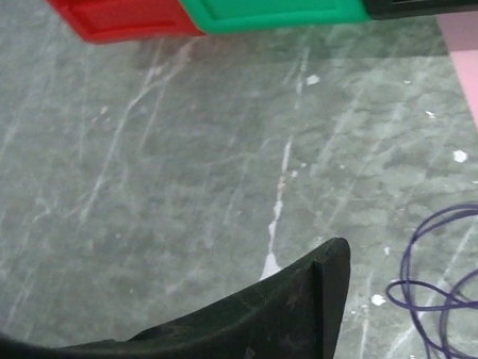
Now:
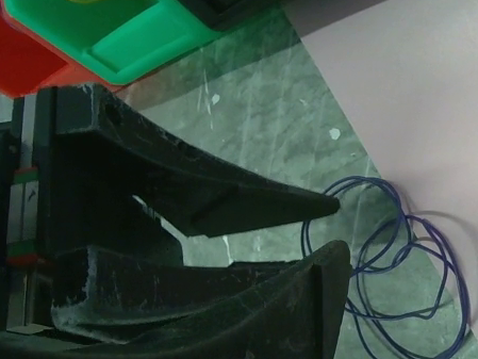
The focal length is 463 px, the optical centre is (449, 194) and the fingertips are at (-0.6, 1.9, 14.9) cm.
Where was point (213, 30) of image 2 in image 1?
[369, 15]
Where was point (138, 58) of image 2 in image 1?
[255, 14]
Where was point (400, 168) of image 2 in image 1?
out of view
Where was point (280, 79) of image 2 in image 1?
[407, 84]
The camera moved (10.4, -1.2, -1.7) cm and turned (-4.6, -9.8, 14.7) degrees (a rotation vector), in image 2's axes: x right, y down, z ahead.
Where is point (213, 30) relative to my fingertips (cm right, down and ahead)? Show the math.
Same point in image 1: (369, 15)
Lens distortion: small
With the camera's turn undone = (369, 15) rotated by (4.6, 9.8, -14.7) degrees = (399, -7)
Disparity in x = 399 - 213 = 186 px
Pixels from centre = 399 - 449 = -50 px
Depth = (focal length · move right - pixels from centre · move ahead) / disparity = (463 · 10.4 - (-50) · (-1.7)) / 186 = (4815.2 - 85) / 186 = 4730.2 / 186 = 25.4 cm
Right of the camera = (x - centre x) · depth / focal length = (213 - 449) · 25.4 / 463 = -12.9 cm
Down from the camera = (y - centre y) · depth / focal length = (30 - 194) · 25.4 / 463 = -9.0 cm
Offset = (right, down, depth) - fingertips = (-12.9, -9.0, 25.4) - (-0.6, 1.9, 14.9) = (-12.3, -10.9, 10.5) cm
Would the fingertips close on that exact spot? no
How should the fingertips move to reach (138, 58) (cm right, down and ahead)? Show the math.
Same point in image 1: (255, 14)
Lens distortion: small
With the camera's turn undone = (255, 14) rotated by (4.6, 9.8, -14.7) degrees = (296, 27)
Disparity in x = 296 - 138 = 158 px
Pixels from centre = 296 - 449 = -153 px
Depth = (focal length · move right - pixels from centre · move ahead) / disparity = (463 · 10.4 - (-153) · (-1.7)) / 158 = (4815.2 - 260.1) / 158 = 4555.1 / 158 = 28.8 cm
Right of the camera ≈ -19.5 cm
Down from the camera ≈ -8.6 cm
Offset = (right, down, depth) - fingertips = (-19.5, -8.6, 28.8) - (-0.6, 1.9, 14.9) = (-18.9, -10.5, 13.9) cm
Would the fingertips close on that exact spot? no
